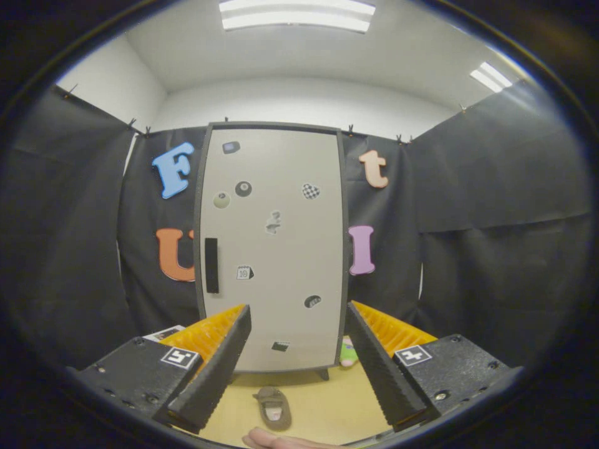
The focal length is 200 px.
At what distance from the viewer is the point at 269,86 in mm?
1200

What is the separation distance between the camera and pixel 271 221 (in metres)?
0.422

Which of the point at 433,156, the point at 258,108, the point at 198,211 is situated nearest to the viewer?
the point at 198,211

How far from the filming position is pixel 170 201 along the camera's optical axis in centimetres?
86.8

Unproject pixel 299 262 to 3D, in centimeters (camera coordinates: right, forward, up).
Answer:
(0.1, 43.0, -9.5)

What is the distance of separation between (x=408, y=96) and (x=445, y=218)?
4.657 ft

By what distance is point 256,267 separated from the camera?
407 millimetres

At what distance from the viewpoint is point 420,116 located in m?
1.230

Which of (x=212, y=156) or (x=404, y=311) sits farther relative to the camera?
(x=404, y=311)

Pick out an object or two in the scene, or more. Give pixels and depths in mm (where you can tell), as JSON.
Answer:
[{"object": "tall light-grey shoe cabinet", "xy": [274, 249], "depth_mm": 419}, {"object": "brown slipper-like shoe", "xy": [272, 408]}, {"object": "black vertical handle", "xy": [211, 264], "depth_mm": 373}]

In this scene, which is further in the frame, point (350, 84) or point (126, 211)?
point (350, 84)

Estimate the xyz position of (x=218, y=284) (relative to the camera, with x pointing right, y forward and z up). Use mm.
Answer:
(-170, 384, -145)

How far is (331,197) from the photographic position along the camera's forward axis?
18.14 inches

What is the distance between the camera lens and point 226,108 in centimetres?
114.7

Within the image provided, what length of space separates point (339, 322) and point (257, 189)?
41.4 cm

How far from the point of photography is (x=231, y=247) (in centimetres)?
39.7

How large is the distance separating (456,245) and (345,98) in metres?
1.373

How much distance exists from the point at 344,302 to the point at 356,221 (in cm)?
65.6
